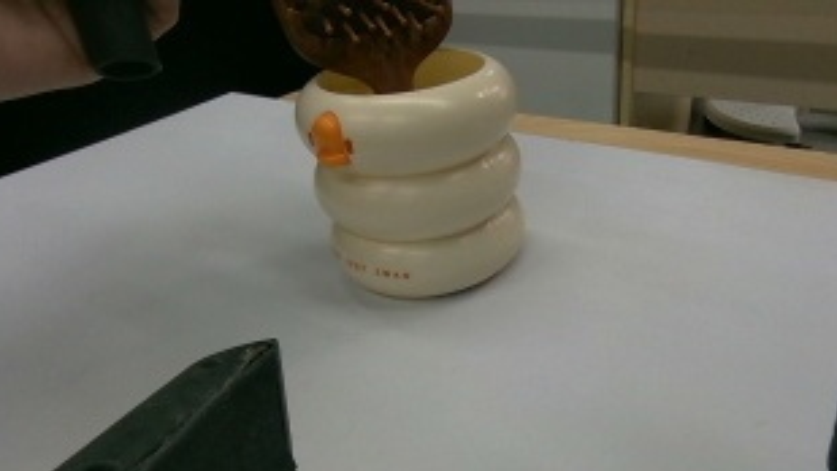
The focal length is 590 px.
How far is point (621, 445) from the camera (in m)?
0.21
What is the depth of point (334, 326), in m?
0.28
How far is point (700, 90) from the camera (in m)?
1.38
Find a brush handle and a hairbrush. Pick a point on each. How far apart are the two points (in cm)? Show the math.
Brush handle: pixel (125, 28), depth ≈ 22.2 cm
Hairbrush: pixel (369, 39), depth ≈ 25.9 cm
Offset in the image plane ≈ 8.6 cm
Depth offset = 25.9 - 22.2 = 3.7 cm
Straight-line distance = √(offset in the image plane² + depth offset²) = √(8.6² + 3.7²) = 9.4 cm
